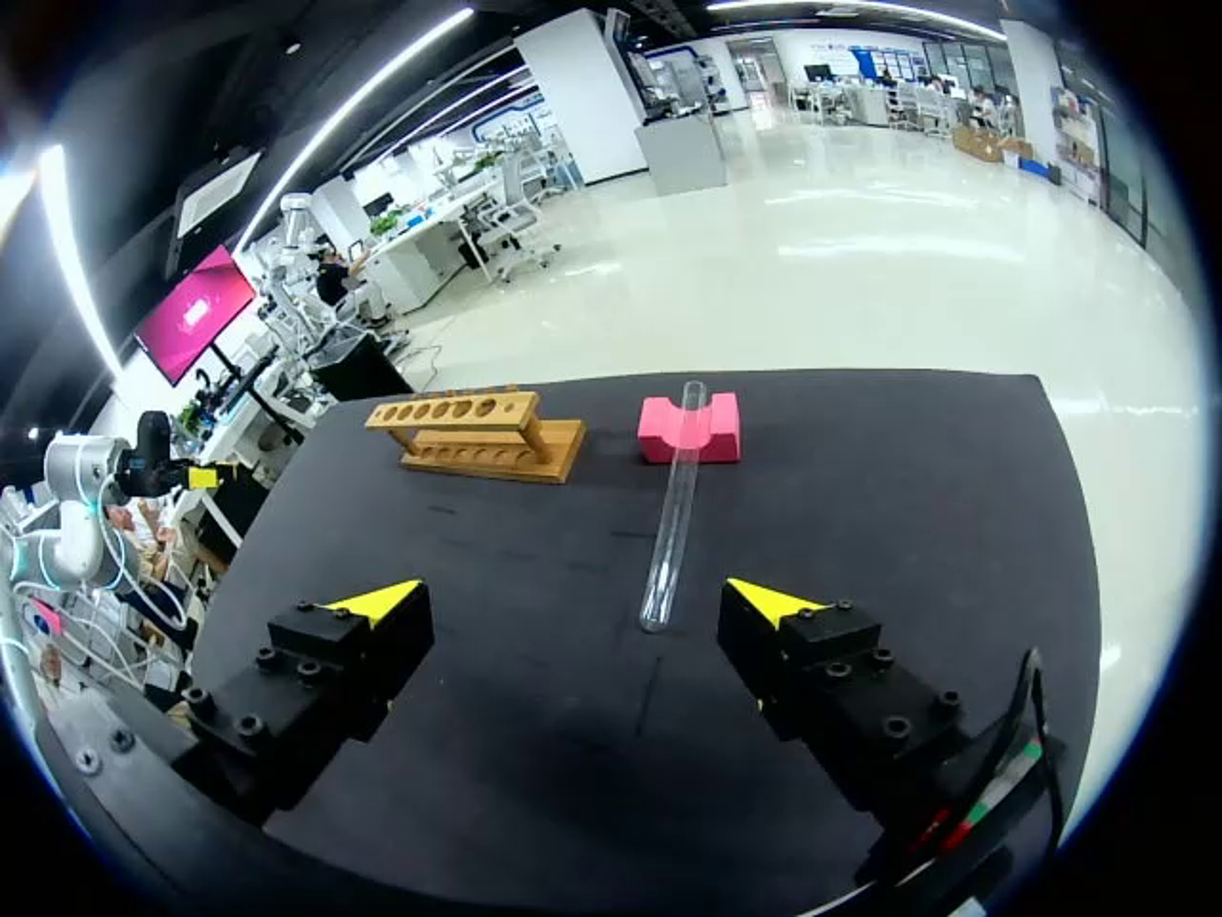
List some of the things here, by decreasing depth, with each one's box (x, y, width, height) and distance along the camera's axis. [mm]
1. white desk: [369, 181, 126, 102], 2923 mm
2. white office chair: [475, 155, 86, 128], 2845 mm
3. wooden test tube rack: [365, 388, 221, 95], 438 mm
4. pink block: [638, 394, 103, 70], 322 mm
5. clear glass test tube: [640, 380, 68, 252], 282 mm

